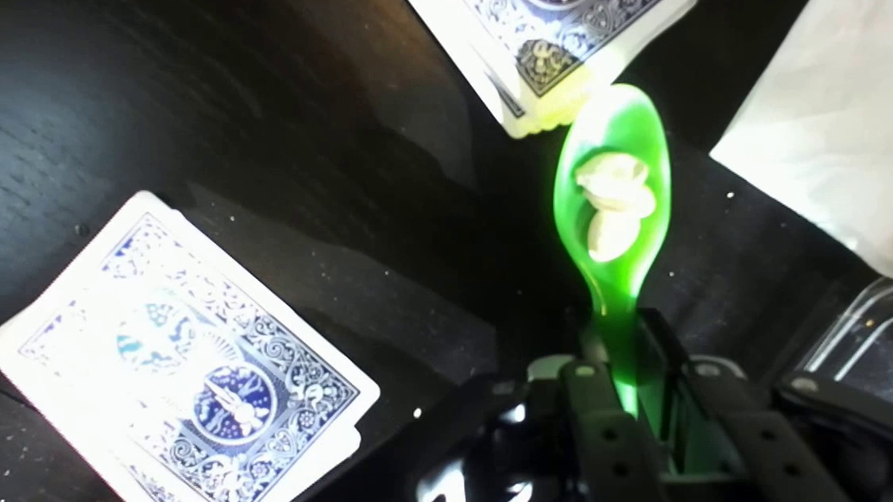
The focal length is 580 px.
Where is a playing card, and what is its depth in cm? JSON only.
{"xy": [195, 389], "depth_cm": 17.1}
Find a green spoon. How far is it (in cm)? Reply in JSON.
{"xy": [616, 127], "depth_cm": 14.9}
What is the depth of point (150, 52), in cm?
16.2
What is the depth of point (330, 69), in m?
0.165
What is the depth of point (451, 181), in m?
0.170
